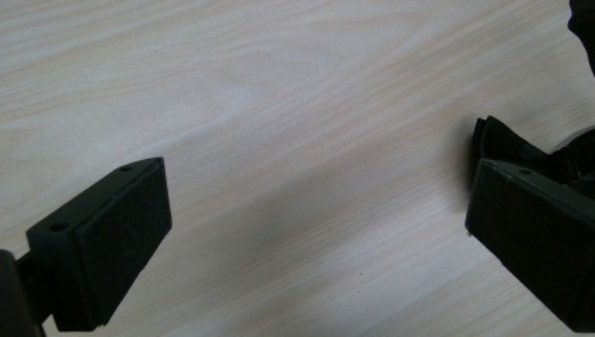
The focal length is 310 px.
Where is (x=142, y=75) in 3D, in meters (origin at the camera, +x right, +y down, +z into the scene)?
(-0.077, -0.047, 0.151)

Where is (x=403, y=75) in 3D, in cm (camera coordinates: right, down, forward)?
(5.8, -5.2, 16.7)

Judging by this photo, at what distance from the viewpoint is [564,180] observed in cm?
14.2

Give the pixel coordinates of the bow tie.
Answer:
(505, 143)

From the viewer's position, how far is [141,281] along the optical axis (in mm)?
136

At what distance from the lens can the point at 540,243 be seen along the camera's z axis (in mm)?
69

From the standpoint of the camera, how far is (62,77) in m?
0.146

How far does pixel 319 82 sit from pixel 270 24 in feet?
0.135

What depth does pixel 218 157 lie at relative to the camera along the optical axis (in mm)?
149

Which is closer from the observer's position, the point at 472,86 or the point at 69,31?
the point at 69,31

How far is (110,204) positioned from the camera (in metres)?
0.066

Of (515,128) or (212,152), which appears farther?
(515,128)

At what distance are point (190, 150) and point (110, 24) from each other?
77 millimetres

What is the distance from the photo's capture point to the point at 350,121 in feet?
0.523

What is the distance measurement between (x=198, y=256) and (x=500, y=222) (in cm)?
12.0

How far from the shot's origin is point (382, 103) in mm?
163

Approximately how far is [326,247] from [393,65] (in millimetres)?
105

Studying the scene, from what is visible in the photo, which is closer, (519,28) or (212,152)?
(212,152)
